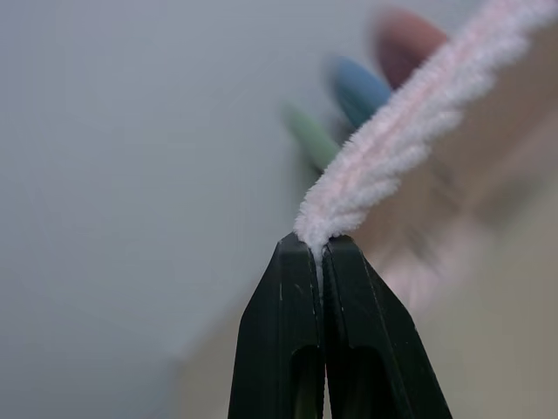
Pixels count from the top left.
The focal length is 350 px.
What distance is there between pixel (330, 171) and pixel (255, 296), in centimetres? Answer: about 4.3 cm
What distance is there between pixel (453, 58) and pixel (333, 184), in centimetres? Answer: about 5.1 cm
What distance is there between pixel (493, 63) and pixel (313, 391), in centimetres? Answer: about 9.5 cm
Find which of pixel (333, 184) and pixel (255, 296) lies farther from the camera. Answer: pixel (333, 184)
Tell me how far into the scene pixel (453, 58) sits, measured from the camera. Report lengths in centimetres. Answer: about 9.7 cm
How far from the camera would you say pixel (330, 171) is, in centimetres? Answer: about 9.7 cm
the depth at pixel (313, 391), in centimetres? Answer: about 6.3 cm
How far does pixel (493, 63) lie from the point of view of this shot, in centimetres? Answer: about 9.3 cm
